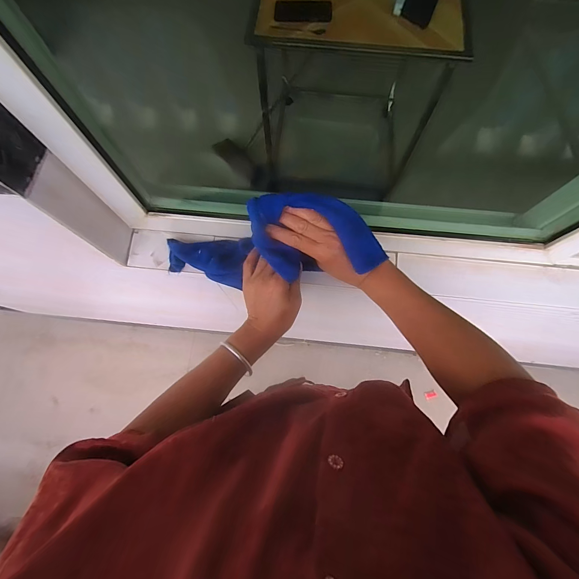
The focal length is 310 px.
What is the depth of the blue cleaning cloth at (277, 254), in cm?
46.7
